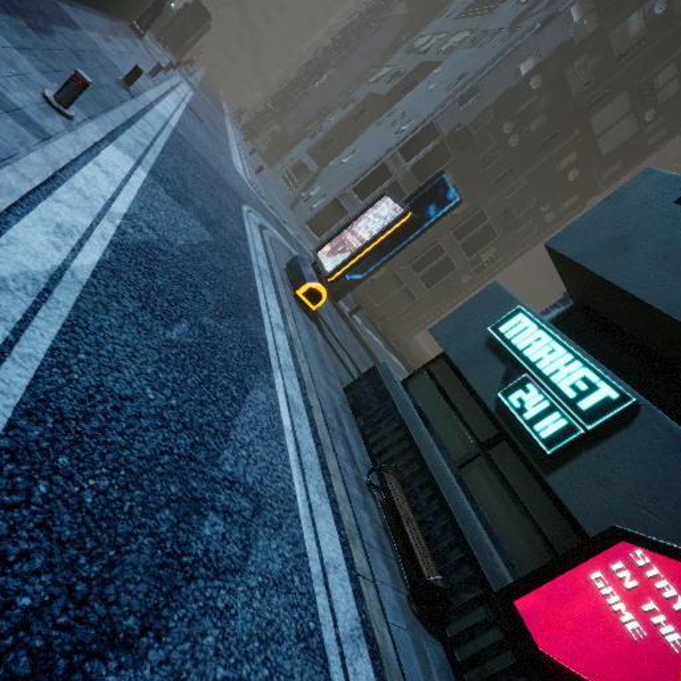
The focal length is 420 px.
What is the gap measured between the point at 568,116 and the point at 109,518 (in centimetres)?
2898

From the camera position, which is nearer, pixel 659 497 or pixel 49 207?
pixel 49 207

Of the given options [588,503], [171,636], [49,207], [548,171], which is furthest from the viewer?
[548,171]

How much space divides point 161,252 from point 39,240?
2.03 metres

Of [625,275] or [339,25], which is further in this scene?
[339,25]

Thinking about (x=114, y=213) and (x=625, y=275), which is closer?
(x=114, y=213)

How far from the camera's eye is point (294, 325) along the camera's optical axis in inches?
340

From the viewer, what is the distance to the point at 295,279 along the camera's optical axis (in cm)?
1056

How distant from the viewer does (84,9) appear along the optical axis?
11.9 metres

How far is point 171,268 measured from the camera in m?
5.44

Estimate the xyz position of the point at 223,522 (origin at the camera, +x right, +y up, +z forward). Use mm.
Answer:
(-915, -1400, 3329)

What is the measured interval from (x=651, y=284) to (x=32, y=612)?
24.0ft

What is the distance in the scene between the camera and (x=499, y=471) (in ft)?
20.2

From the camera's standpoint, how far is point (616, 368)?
7.16 metres

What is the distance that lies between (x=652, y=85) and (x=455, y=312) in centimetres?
2384

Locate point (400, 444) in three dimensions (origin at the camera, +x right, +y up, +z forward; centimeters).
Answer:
(93, -163, 698)

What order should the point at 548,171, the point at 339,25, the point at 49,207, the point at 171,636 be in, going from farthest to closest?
the point at 339,25, the point at 548,171, the point at 49,207, the point at 171,636

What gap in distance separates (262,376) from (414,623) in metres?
3.27

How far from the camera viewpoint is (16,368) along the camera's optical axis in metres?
2.55

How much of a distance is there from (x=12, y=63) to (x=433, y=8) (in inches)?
1436

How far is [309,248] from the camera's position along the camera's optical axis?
19.8m

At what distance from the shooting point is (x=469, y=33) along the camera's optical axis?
24069mm

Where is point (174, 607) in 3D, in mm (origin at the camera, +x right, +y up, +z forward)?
(-981, -1557, 2529)
